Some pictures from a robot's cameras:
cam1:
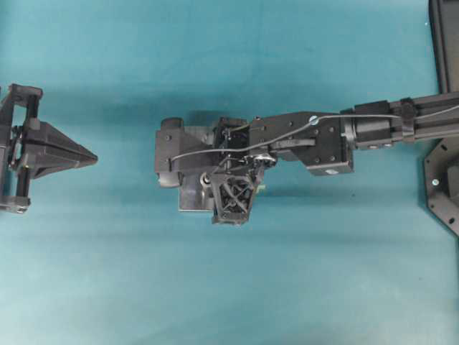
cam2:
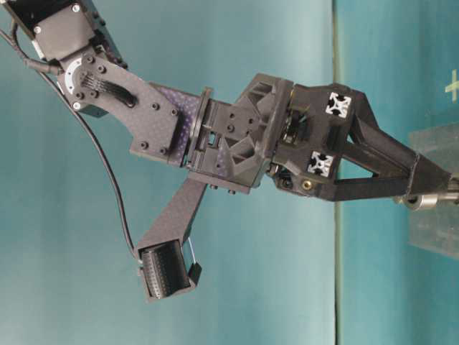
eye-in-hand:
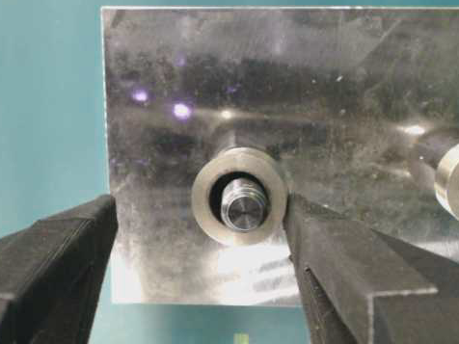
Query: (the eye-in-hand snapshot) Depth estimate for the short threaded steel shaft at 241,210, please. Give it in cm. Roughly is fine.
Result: 17 cm.
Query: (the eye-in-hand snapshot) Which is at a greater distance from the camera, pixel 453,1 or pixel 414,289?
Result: Pixel 453,1.
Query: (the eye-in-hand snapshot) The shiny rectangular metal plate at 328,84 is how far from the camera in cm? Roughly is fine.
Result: 20 cm.
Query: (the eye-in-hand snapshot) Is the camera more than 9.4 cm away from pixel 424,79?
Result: Yep.
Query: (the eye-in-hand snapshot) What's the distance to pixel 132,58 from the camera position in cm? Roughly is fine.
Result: 20 cm.
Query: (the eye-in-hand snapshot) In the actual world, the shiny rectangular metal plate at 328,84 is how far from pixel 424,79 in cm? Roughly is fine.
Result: 3 cm.
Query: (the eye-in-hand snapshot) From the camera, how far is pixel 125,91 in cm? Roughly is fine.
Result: 20 cm.
